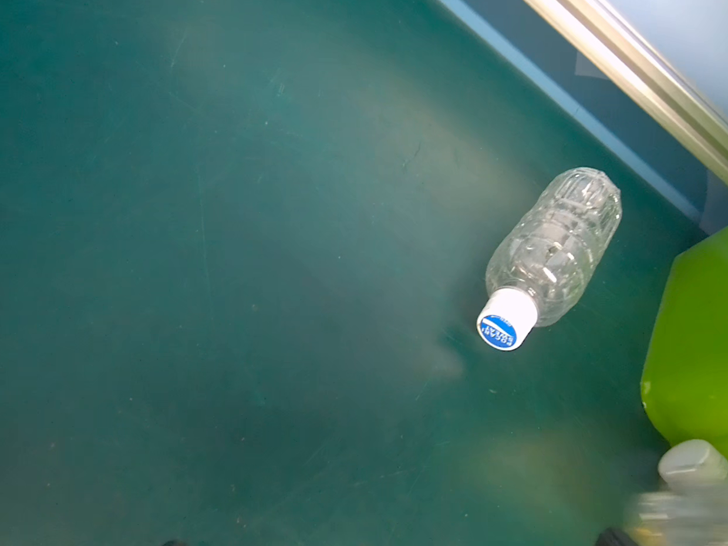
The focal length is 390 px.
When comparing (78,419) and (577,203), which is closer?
(78,419)

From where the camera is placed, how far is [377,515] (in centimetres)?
18.9

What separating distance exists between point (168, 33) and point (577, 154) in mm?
357

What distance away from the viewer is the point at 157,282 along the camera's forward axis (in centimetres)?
20.0

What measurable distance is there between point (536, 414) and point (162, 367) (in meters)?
0.222

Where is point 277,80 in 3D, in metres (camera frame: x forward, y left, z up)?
(0.282, 0.057, 0.119)

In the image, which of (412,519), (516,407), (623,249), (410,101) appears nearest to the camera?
(412,519)

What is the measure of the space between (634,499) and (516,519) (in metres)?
0.106

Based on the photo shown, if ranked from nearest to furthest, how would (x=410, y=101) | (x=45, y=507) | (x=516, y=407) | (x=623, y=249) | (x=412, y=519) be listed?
(x=45, y=507) → (x=412, y=519) → (x=516, y=407) → (x=410, y=101) → (x=623, y=249)

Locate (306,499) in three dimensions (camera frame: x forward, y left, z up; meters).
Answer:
(0.182, 0.027, -0.101)

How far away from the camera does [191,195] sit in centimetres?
22.5

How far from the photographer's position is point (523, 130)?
0.371 metres

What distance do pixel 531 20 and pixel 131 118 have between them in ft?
1.146

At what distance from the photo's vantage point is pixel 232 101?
0.855 feet

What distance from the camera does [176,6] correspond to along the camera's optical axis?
0.275m

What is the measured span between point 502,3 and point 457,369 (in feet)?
1.080

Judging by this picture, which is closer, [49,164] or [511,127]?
[49,164]

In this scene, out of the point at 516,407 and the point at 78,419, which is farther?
the point at 516,407

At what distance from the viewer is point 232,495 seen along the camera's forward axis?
0.565 ft

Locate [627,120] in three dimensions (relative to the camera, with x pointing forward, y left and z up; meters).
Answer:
(0.394, -0.266, 0.142)

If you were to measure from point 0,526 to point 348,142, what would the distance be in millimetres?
250

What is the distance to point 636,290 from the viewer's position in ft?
1.126

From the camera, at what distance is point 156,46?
257mm
